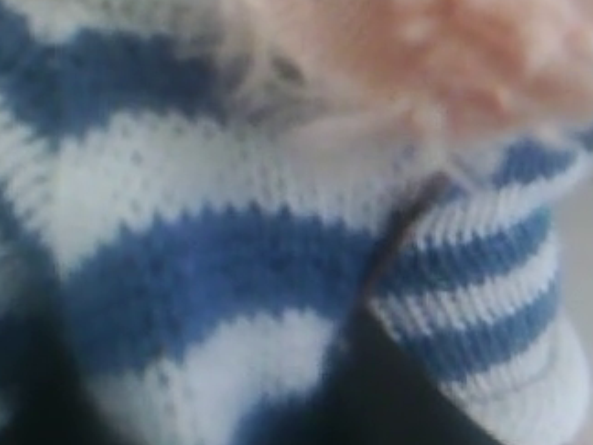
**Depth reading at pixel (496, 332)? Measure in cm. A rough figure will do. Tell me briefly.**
That's 11 centimetres.

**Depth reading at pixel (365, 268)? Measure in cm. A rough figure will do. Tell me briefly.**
That's 9 centimetres.

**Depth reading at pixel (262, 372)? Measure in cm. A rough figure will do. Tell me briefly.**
That's 9 centimetres.

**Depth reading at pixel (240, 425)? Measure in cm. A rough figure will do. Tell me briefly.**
That's 8 centimetres.

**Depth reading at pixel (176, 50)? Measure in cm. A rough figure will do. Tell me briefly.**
That's 8 centimetres.

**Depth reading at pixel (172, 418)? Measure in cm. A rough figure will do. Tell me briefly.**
That's 8 centimetres.

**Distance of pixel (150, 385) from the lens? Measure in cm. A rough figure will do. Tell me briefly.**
Depth: 8 centimetres.

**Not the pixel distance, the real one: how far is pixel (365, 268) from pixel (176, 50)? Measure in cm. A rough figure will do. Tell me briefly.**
It comes to 3 centimetres.

